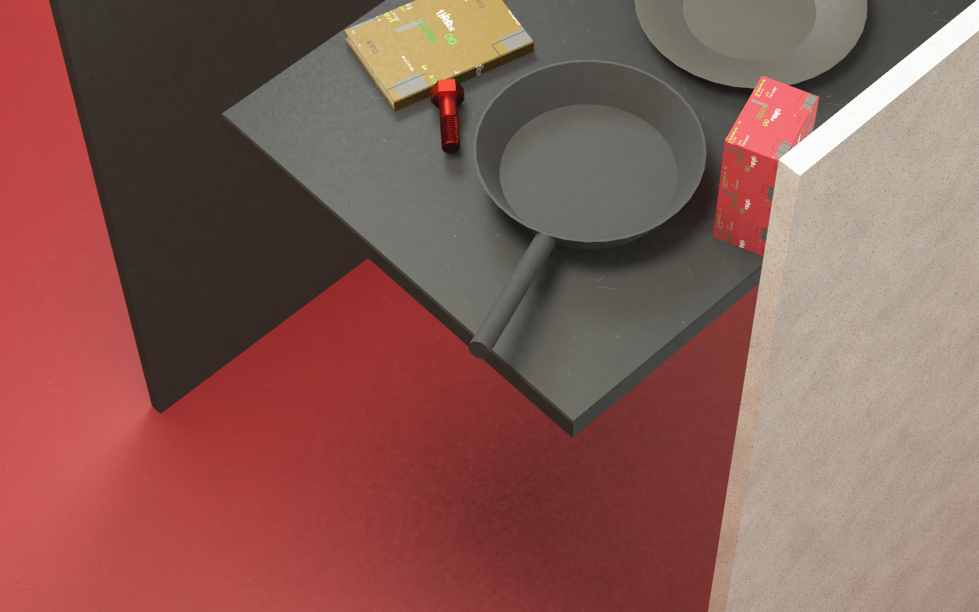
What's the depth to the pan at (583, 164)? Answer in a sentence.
The estimated depth of the pan at (583, 164) from the camera is 2.32 m.
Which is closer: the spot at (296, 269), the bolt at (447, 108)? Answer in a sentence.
Measured from the camera, the closer of the spot at (296, 269) and the bolt at (447, 108) is the bolt at (447, 108).
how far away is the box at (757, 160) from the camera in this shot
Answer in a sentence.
The picture puts the box at (757, 160) at a depth of 2.14 m.
